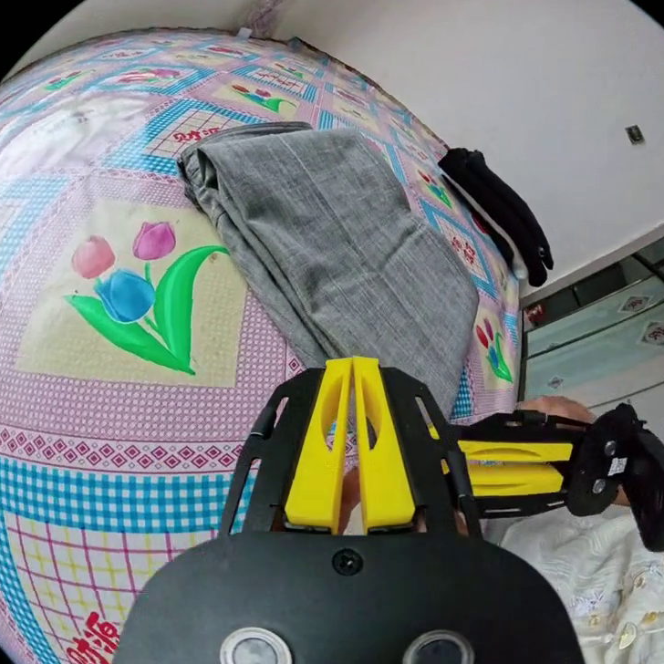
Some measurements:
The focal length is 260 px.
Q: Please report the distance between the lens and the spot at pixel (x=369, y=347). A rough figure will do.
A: 0.20 metres
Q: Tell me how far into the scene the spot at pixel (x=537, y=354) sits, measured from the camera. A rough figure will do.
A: 2.53 metres
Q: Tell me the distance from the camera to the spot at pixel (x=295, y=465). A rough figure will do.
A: 0.07 metres
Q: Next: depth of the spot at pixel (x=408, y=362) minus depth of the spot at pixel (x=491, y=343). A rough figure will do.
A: -0.21 metres
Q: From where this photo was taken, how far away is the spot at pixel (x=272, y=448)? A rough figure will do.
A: 0.08 metres
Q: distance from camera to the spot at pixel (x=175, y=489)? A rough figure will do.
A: 0.12 metres
